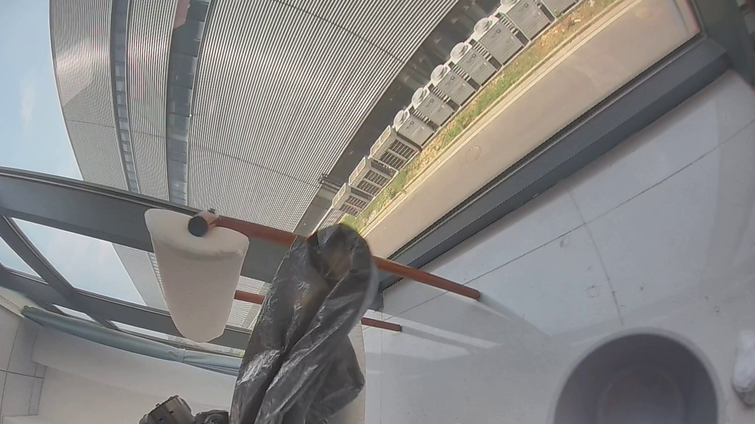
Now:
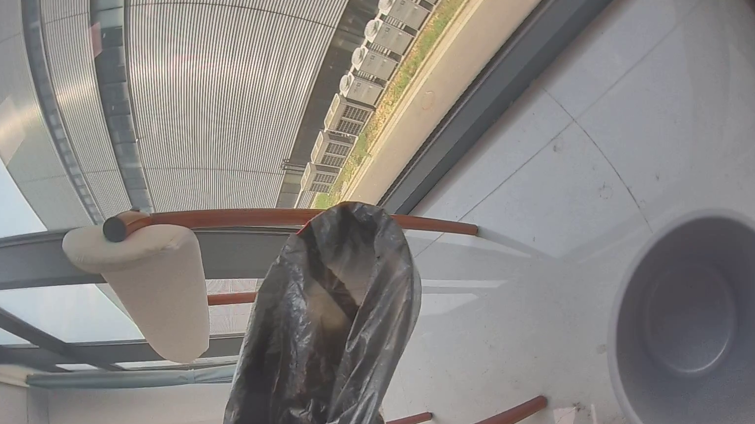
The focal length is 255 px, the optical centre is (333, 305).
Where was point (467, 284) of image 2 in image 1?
[458, 340]
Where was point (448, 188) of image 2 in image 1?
[463, 253]
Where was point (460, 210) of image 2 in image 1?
[468, 275]
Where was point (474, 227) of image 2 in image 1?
[476, 293]
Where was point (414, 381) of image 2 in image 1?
[391, 413]
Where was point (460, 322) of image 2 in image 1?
[444, 370]
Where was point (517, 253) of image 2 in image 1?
[507, 324]
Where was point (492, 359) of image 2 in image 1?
[464, 409]
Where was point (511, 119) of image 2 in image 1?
[533, 208]
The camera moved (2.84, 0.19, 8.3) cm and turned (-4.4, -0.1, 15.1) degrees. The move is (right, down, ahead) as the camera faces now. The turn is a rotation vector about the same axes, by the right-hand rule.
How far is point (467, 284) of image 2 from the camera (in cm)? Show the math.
Same point in image 1: (458, 340)
Lens distortion: too large to triangulate
Depth by eye ~ 57.0 cm
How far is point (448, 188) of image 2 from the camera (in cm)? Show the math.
Same point in image 1: (463, 253)
Lens distortion: too large to triangulate
Depth by eye ~ 61.4 cm
